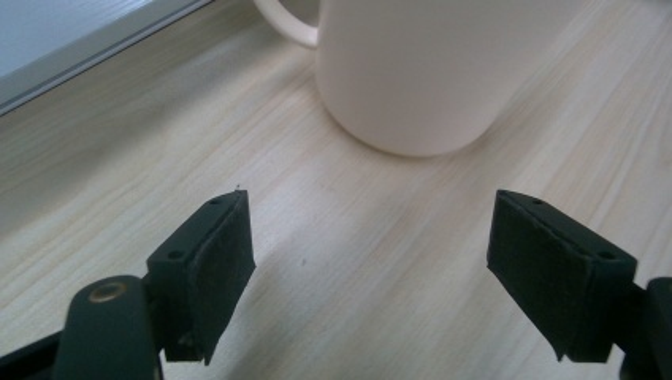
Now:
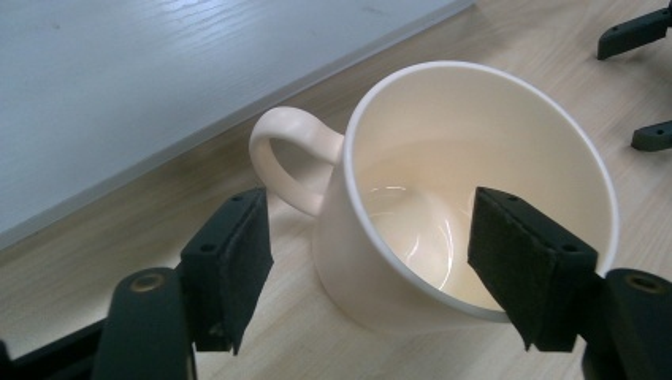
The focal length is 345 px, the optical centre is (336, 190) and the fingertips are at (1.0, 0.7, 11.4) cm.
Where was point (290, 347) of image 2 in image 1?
[309, 189]
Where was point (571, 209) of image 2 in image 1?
out of view
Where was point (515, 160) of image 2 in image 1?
out of view
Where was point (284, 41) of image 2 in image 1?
out of view
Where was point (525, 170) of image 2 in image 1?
out of view
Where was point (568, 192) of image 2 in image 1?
out of view
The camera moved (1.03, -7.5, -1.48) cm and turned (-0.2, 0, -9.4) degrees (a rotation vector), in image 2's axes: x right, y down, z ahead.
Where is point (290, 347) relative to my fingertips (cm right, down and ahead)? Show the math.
In image 1: (309, 189)
Lens distortion: small
Without the rotation = (309, 189) rotated by (0.2, 0, 9.4) degrees = (310, 183)
Parallax in y = 183 - 347 = -164 px
Pixels from centre = 183 - 190 = -7 px
Depth = (focal length * move down - pixels from centre * move ahead) / parallax = (345 * (-7.5) - (-7) * (-1.48)) / (-164) = (-2587.5 - 10.36) / (-164) = -2597.86 / (-164) = 15.8 cm
Right of the camera = (x - centre x) * depth / focal length = (290 - 336) * 15.8 / 345 = -2.1 cm
Down from the camera = (y - centre y) * depth / focal length = (347 - 190) * 15.8 / 345 = 7.2 cm
Offset = (right, down, depth) - fingertips = (-2.1, 7.2, 15.8) - (1.0, 0.7, 11.4) = (-3.1, 6.5, 4.4) cm
Would the fingertips close on that exact spot? no
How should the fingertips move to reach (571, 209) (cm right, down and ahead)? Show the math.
In image 1: out of view, so can't triangulate
Estimated depth ~ 11.7 cm
Right of the camera = (x - centre x) * depth / focal length = (571 - 336) * 11.7 / 345 = 8.0 cm
Down from the camera = (y - centre y) * depth / focal length = (209 - 190) * 11.7 / 345 = 0.6 cm
Offset = (right, down, depth) - fingertips = (8.0, 0.6, 11.7) - (1.0, 0.7, 11.4) = (7.0, -0.1, 0.3) cm
Would the fingertips close on that exact spot? no
